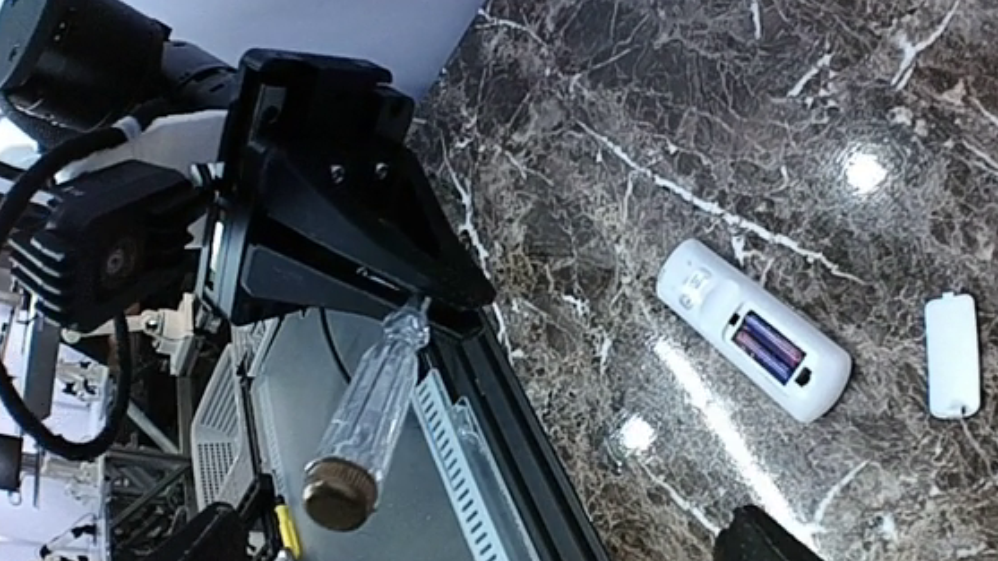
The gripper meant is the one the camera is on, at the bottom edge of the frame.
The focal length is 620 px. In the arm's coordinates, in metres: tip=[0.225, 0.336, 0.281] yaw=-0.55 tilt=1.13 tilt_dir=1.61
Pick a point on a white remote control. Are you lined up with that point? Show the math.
White remote control: at (764, 339)
Spot straight below the gripper: (888, 466)
Offset right in the image ≈ -0.059 m
Offset up in the image ≈ 0.080 m
Image right, in the arm's axes = (cos(yaw), sin(yaw)) = (cos(-0.55), sin(-0.55)) = (0.853, -0.523)
Image up, in the arm's axes = (-sin(yaw), cos(yaw)) = (0.523, 0.853)
Move = offset right × image right + offset up × image up = -0.059 × (0.853, -0.523) + 0.080 × (0.523, 0.853) = (-0.008, 0.099) m
Target = tip + move = (0.225, 0.336) + (-0.008, 0.099) = (0.217, 0.435) m
Length of the move = √((-0.008)² + 0.099²) = 0.099 m
Lined up (within 0.02 m)? 0.099 ≥ 0.02, so no
